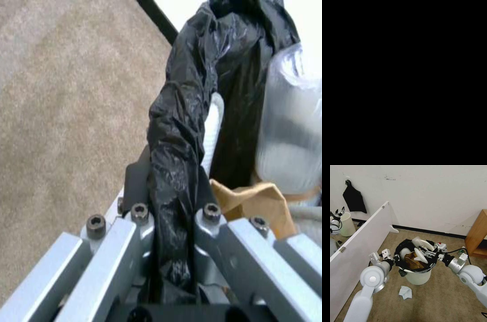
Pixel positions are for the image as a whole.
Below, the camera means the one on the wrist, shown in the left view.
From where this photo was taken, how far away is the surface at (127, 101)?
about 0.678 m

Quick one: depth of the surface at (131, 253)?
about 0.082 m

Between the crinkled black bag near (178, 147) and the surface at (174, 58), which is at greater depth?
the surface at (174, 58)

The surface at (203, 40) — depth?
about 0.136 m

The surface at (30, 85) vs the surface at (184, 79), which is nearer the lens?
the surface at (184, 79)

